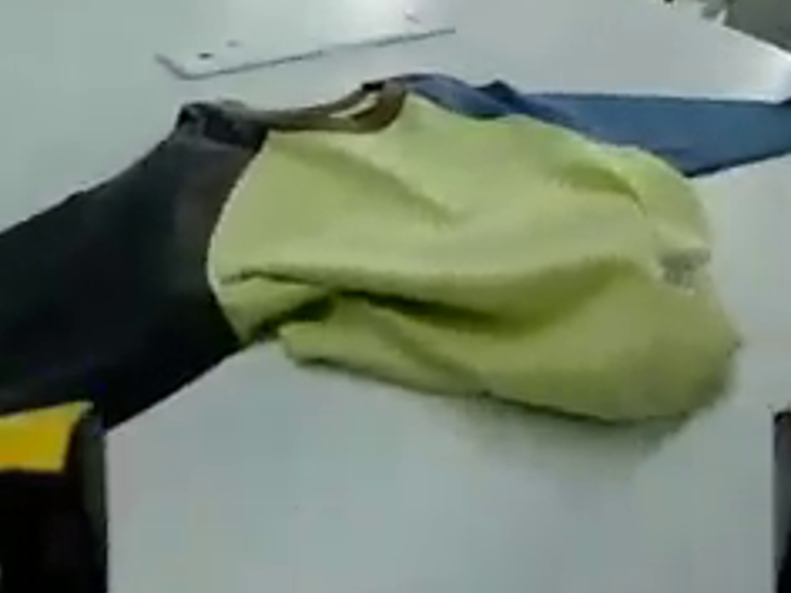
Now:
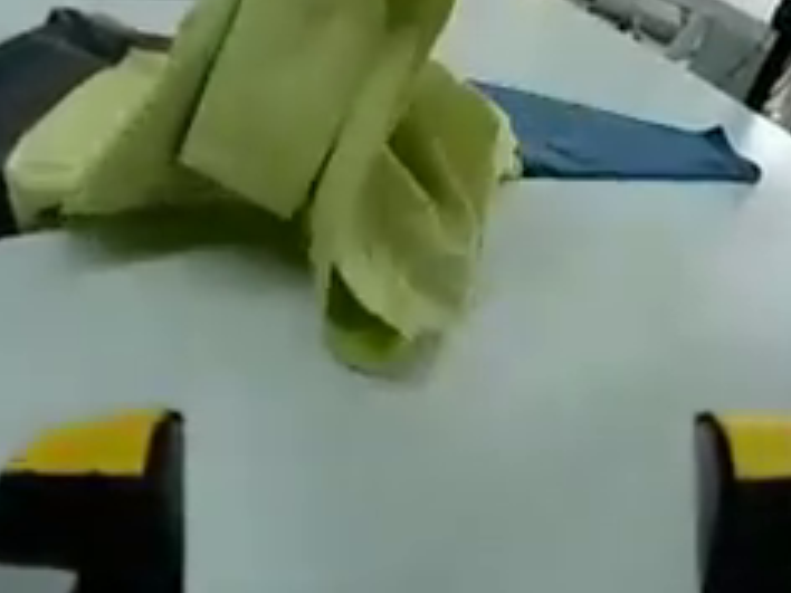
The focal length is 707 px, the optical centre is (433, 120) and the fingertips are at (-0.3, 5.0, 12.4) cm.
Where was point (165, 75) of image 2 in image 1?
[325, 161]
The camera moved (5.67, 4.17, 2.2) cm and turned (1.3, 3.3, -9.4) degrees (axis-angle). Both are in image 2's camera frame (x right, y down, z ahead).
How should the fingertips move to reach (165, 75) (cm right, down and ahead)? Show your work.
Same point in image 1: (325, 161)
Lens distortion: too large to triangulate
Depth by eye ≈ 27.7 cm
Right of the camera ≈ -11.0 cm
Down from the camera ≈ -1.9 cm
From the fingertips = (right, down, depth) − fingertips = (-11.0, -1.9, 27.7) − (-0.3, 5.0, 12.4) = (-10.7, -6.9, 15.3) cm
Is that point where the fingertips would close? no
